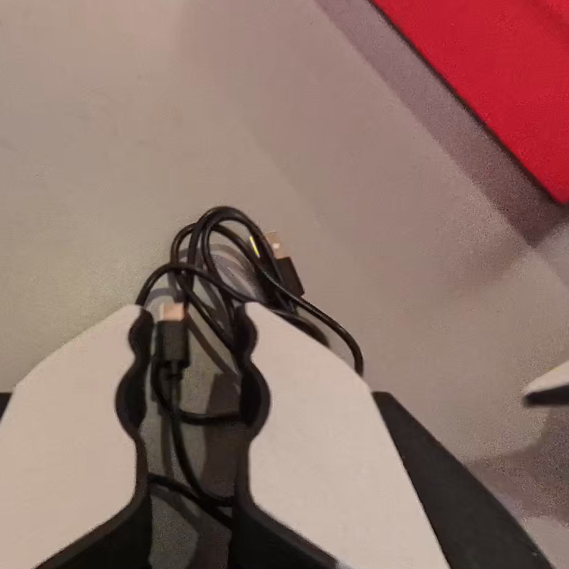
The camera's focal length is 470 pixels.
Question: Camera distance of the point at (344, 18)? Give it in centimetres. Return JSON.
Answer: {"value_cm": 27.1}

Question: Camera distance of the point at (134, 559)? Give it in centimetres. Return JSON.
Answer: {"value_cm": 6.4}

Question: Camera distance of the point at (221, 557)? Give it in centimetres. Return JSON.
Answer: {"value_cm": 13.9}

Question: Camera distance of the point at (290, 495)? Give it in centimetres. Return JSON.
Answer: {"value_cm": 7.1}

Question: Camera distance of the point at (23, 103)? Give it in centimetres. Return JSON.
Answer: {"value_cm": 18.0}

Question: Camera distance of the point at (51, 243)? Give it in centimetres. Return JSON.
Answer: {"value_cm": 16.1}

